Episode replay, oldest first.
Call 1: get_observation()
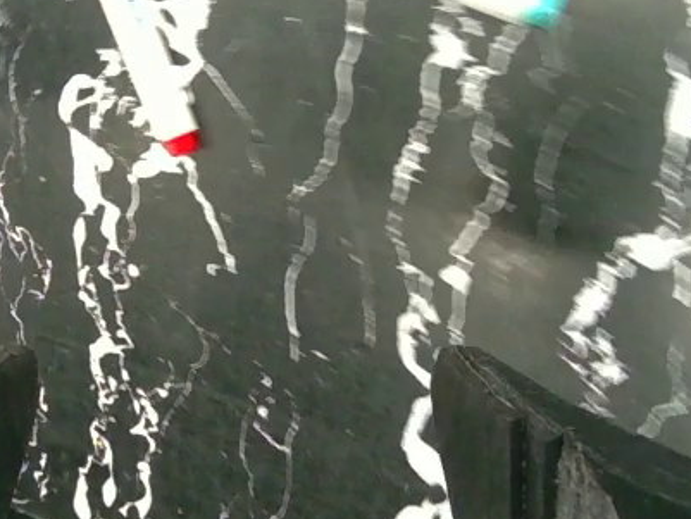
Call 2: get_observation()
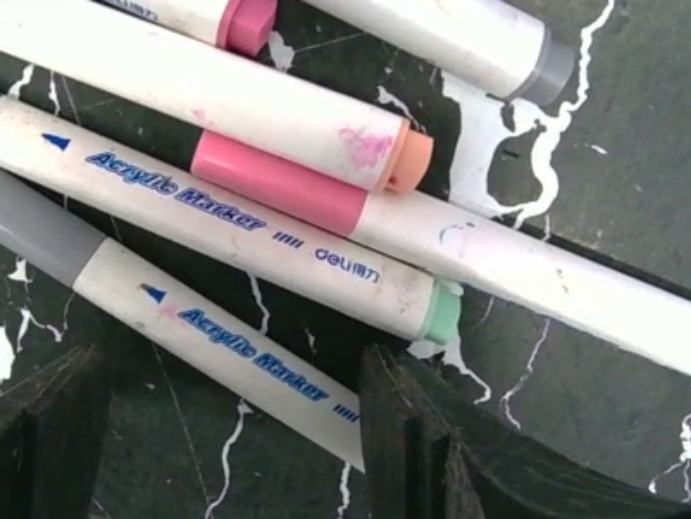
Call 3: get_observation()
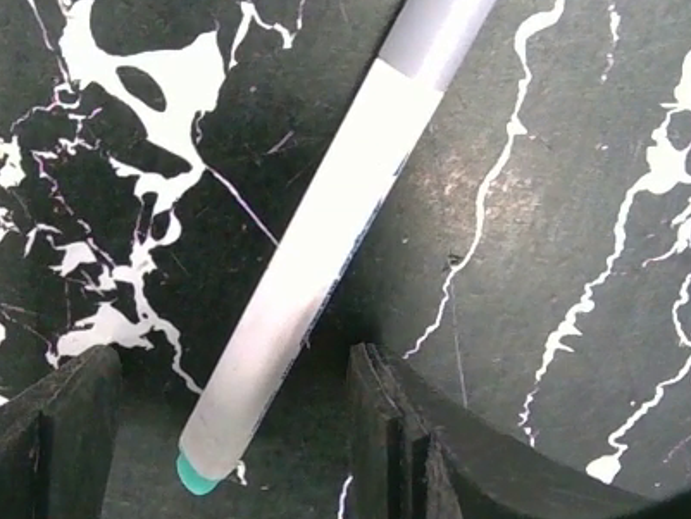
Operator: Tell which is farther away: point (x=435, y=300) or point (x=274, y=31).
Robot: point (x=435, y=300)
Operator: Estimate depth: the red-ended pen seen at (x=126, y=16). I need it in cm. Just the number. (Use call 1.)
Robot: 24.6
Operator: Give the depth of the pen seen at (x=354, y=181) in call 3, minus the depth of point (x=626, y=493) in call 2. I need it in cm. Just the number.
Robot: 5.3
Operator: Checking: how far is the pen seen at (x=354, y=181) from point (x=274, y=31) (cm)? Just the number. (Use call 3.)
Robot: 2.9
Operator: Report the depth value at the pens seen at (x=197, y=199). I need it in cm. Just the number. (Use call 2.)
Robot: 13.3
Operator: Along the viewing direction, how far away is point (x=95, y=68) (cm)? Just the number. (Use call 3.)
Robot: 12.3
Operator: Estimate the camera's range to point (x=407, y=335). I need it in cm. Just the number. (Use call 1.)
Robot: 25.2
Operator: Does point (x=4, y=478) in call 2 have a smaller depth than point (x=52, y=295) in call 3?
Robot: yes
